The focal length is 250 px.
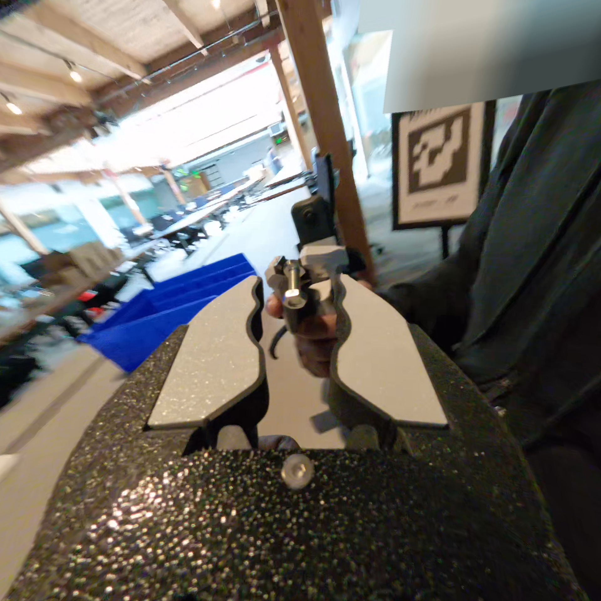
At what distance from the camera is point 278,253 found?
0.906 m

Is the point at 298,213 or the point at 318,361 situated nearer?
the point at 318,361

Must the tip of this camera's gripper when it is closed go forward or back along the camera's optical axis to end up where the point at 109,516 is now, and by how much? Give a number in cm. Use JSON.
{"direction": "back", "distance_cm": 10.0}

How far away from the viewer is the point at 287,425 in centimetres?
28.5

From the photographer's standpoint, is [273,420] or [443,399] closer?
[443,399]

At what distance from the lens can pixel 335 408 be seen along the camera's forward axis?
7.9cm

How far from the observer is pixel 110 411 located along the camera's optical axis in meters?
0.064

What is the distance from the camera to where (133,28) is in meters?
3.796

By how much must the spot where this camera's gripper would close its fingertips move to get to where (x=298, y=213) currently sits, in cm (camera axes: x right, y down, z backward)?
(-0.2, -9.0, -14.3)

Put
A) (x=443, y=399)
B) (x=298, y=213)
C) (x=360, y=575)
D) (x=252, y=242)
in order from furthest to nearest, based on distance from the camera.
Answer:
(x=252, y=242) > (x=298, y=213) > (x=443, y=399) > (x=360, y=575)

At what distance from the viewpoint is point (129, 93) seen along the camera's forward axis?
4908mm

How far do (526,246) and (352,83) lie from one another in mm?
6407

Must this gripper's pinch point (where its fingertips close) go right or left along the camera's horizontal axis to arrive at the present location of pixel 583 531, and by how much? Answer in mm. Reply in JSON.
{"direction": "right", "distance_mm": 151}

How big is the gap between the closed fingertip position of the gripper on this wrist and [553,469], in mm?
185

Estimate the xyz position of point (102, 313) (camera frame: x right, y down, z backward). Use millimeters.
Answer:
(-3065, 197, -3910)

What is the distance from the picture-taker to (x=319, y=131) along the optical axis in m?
1.481

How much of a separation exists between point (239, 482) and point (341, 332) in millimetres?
66

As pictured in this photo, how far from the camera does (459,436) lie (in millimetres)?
60

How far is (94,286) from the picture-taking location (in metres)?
2.164

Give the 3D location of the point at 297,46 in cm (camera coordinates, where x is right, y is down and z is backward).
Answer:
(-1.5, -130.9, -129.7)

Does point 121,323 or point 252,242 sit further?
point 252,242

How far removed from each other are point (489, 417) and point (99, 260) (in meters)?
3.167

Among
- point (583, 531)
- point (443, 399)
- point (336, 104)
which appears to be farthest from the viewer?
point (336, 104)

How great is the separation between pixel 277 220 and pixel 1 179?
23.079 ft

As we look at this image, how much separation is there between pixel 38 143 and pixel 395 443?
303.23 inches

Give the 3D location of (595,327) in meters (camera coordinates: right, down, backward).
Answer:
(0.160, 0.015, -0.136)

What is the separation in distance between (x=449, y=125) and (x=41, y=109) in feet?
23.873
